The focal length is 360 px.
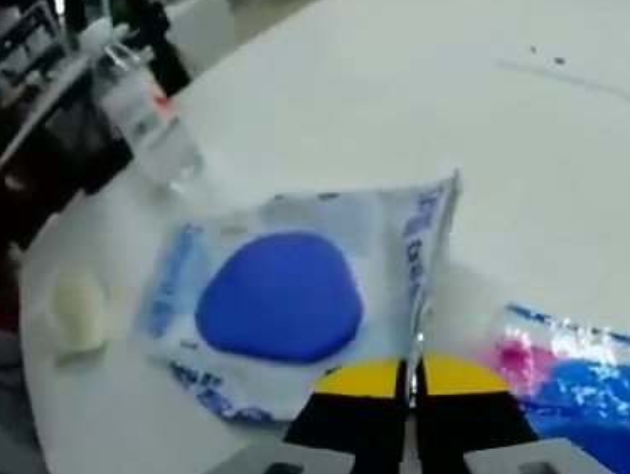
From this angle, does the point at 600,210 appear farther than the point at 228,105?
No

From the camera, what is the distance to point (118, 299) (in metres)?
0.278

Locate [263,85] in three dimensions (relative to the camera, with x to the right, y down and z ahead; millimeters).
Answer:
(-70, -183, 412)

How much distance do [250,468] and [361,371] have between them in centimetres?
4.6

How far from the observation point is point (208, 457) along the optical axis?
0.168 meters

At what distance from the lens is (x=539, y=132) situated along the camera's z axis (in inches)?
8.03

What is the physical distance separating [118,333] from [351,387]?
241 mm

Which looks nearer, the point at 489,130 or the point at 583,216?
the point at 583,216

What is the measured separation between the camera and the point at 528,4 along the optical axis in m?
0.330

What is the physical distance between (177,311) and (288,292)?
0.095m

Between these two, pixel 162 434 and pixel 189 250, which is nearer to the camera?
pixel 162 434

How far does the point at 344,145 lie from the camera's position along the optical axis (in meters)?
0.275

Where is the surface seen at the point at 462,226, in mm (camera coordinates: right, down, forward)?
(83, -5, 190)

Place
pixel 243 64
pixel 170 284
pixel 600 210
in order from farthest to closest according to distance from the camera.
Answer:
pixel 243 64 → pixel 170 284 → pixel 600 210

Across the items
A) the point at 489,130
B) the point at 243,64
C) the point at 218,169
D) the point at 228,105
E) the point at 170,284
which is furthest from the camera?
the point at 243,64

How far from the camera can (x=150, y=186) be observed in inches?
14.49

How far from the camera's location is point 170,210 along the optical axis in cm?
32.1

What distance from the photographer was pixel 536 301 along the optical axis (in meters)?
0.147

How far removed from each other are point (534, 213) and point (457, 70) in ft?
0.595

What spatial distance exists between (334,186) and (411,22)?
0.289 metres

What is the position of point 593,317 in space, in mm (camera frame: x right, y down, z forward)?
(127, 43, 128)

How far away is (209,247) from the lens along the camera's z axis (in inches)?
9.89

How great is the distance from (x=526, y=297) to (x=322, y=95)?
0.894 feet
